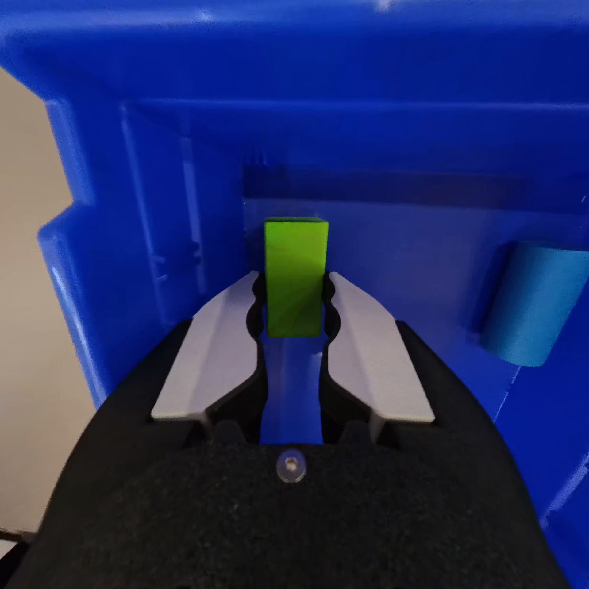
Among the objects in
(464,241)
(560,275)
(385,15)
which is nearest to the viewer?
(385,15)

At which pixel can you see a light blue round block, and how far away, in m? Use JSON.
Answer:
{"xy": [529, 306], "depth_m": 0.126}

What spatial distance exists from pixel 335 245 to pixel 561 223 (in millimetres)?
118

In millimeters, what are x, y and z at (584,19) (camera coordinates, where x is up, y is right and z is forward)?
(38, 41, 34)

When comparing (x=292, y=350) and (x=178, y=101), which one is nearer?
(x=178, y=101)

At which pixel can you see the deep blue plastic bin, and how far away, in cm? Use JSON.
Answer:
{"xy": [318, 111], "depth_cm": 6.6}

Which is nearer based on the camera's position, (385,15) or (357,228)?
(385,15)

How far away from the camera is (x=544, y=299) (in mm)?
122

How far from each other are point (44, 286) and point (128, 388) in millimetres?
179

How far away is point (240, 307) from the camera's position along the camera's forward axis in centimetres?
9.9

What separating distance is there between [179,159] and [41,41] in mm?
44

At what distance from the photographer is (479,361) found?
0.17 meters

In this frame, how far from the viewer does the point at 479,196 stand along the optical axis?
0.13 m

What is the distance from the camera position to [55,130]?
0.05 meters

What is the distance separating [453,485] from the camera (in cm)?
4.8

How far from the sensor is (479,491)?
49mm

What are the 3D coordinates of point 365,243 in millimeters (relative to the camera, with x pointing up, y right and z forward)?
(30, 42, 145)

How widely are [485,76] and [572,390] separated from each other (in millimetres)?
166

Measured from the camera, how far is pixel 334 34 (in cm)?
3.9
